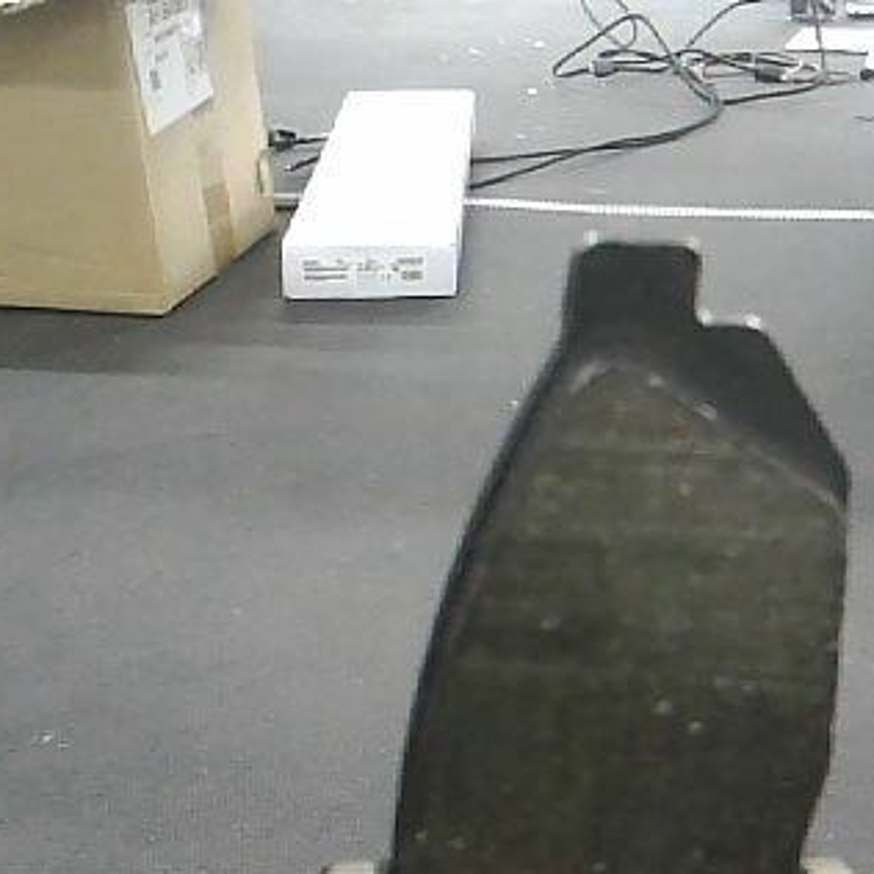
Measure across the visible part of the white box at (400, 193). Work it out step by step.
Physical size ≈ 13.6 cm
Endpoints: (305, 193), (463, 193)
Size in pixels = 463 − 305 = 158 px
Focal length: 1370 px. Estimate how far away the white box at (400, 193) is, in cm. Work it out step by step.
Depth = focal length × physical size ÷ size in pixels = 1370 × 13.6 ÷ 158 = 117.9 cm
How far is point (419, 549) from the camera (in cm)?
75.6
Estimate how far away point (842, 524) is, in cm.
11.6
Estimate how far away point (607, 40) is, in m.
2.05
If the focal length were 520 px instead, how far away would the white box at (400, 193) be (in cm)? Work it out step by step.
Depth = focal length × physical size ÷ size in pixels = 520 × 13.6 ÷ 158 = 44.8 cm
